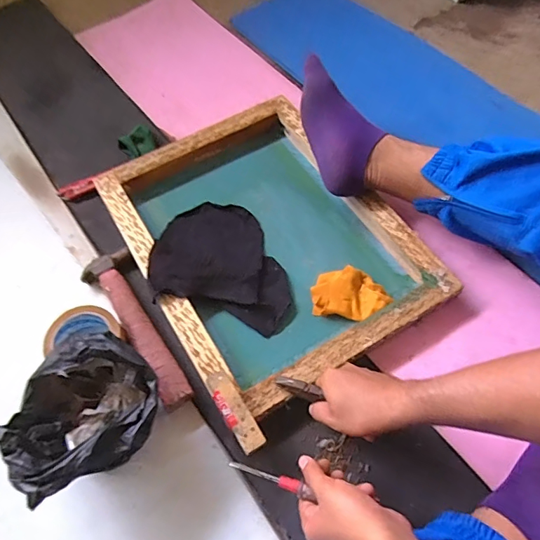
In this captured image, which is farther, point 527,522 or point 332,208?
point 332,208

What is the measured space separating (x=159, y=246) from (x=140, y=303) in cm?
9.8

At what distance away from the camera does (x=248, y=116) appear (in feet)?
2.655

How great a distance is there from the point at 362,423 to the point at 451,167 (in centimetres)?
36.7

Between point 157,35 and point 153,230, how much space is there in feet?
1.580

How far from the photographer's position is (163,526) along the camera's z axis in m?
0.544

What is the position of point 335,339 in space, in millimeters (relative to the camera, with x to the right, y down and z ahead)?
(88, 93, 608)

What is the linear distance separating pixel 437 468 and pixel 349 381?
168 mm

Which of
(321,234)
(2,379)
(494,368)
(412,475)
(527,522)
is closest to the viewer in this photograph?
(494,368)

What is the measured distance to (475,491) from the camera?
1.768ft

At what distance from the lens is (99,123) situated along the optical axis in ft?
2.771

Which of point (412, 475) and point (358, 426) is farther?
point (412, 475)

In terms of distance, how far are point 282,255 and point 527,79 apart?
639 millimetres

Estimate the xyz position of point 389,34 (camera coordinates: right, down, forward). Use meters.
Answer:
(0.246, -0.485, 0.932)

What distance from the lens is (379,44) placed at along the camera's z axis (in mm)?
935

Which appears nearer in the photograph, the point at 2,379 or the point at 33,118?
the point at 2,379

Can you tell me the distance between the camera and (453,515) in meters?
0.489

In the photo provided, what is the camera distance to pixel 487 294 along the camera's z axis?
653 millimetres

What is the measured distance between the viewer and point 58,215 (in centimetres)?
74.9

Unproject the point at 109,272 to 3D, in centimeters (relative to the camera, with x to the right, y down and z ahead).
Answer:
(-23.8, 0.4, 67.4)

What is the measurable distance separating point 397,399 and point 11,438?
393 millimetres

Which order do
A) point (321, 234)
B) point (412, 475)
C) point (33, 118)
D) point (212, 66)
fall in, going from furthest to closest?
point (212, 66)
point (33, 118)
point (321, 234)
point (412, 475)

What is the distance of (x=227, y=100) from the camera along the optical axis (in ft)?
2.890
